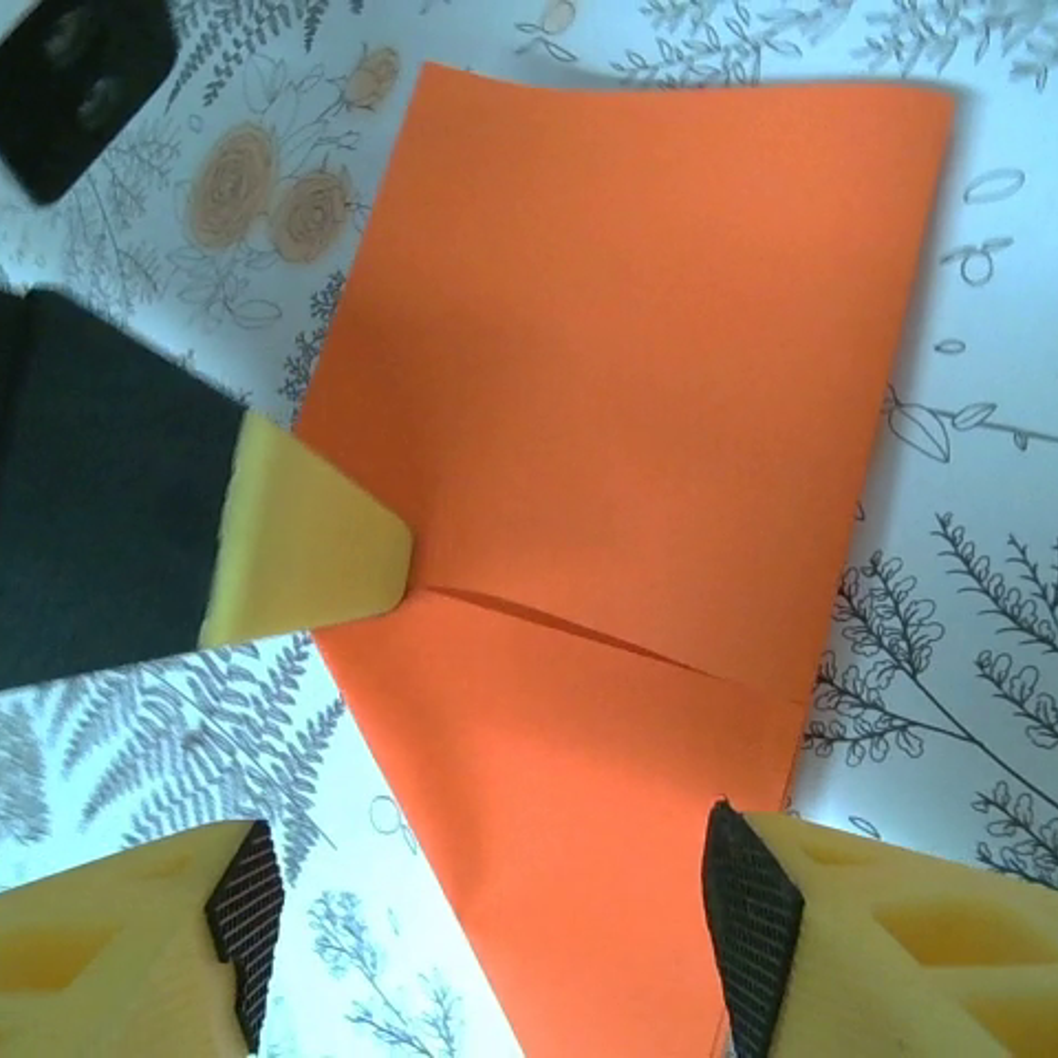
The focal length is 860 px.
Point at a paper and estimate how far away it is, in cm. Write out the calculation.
Position in the image: (633, 397)
Edge pixels: (464, 927), (671, 93)
Apparent size = √((671 - 464)² + (927 - 93)²) = 859 px
True size ≈ 16.2 cm
Depth = focal length × true size / apparent size = 860 × 16.2 / 859 = 16.2 cm
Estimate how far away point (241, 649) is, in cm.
22.0
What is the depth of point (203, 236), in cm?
26.2
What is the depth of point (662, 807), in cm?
14.3
